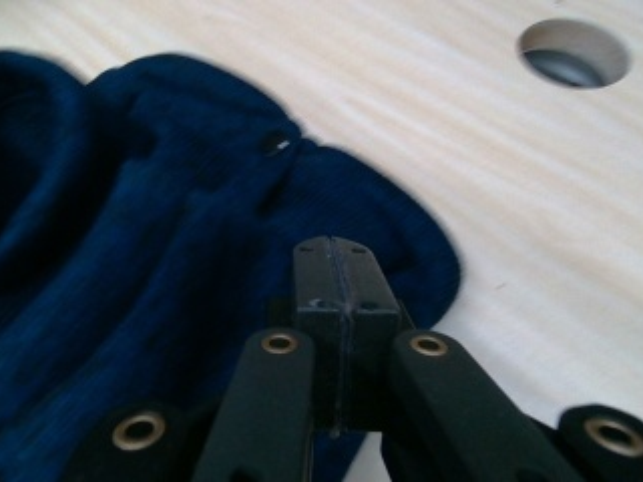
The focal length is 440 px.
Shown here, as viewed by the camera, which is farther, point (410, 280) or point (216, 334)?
point (410, 280)

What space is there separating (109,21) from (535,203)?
9.41 inches

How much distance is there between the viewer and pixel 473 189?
18.5cm

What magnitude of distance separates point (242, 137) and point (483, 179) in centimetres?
10.2

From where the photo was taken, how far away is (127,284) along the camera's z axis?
0.12 metres

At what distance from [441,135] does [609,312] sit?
9.4 centimetres

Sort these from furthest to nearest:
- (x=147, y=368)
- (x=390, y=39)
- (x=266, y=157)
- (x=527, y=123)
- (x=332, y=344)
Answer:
(x=390, y=39), (x=527, y=123), (x=266, y=157), (x=147, y=368), (x=332, y=344)

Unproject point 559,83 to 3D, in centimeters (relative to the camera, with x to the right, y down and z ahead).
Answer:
(11.6, -7.7, 22.3)

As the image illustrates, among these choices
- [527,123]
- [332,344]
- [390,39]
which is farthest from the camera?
[390,39]

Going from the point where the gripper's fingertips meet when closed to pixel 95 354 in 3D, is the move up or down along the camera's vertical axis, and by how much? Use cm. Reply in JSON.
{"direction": "down", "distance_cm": 2.4}

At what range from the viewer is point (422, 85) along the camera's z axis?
0.21m

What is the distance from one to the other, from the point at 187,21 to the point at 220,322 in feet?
0.59

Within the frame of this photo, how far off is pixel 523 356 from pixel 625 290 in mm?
48

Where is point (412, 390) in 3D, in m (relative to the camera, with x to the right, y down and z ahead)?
(0.013, 0.021, 0.062)

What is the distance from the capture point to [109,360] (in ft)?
0.36

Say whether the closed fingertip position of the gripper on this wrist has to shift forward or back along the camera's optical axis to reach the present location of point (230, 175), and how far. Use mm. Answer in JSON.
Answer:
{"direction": "forward", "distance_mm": 59}

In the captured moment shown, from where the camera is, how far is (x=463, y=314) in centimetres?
15.9

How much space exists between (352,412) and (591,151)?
0.568 ft

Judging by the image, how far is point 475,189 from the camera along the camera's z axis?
185 mm

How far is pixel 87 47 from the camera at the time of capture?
0.741 feet

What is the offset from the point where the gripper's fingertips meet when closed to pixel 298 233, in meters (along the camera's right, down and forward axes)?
(-0.008, -0.009, 0.054)

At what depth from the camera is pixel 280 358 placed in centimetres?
6.5

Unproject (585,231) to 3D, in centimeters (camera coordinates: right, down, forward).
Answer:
(10.1, -0.3, 17.7)

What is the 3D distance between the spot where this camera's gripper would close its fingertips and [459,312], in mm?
70

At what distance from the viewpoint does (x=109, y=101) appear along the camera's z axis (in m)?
0.18

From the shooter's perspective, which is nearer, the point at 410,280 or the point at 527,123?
the point at 410,280

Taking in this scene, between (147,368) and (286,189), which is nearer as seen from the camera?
(147,368)
